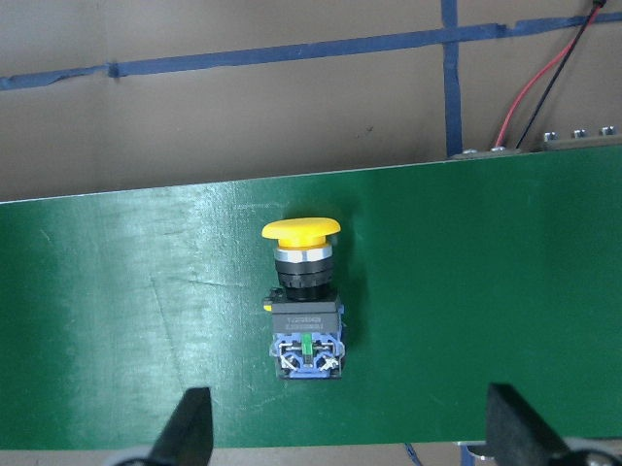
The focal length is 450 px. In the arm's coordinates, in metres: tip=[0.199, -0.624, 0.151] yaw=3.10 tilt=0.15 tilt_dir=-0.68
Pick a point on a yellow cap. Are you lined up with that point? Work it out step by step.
Yellow cap: pixel (307, 232)
Spot straight below the gripper: (355, 338)
Offset right in the image ≈ -0.020 m
Offset up in the image ≈ 0.059 m
Image right, in the arm's axes = (cos(yaw), sin(yaw)) = (cos(3.10), sin(3.10)) = (-0.999, 0.042)
Image up, in the arm's axes = (-sin(yaw), cos(yaw)) = (-0.042, -0.999)
Move = offset right · image right + offset up · image up = -0.020 · (-0.999, 0.042) + 0.059 · (-0.042, -0.999) = (0.018, -0.060) m
New position = tip + move = (0.199, -0.624) + (0.018, -0.060) = (0.217, -0.684) m
Distance to move = √(0.018² + (-0.060)²) = 0.063 m
Lined up (within 0.02 m)? 0.063 ≥ 0.02, so no
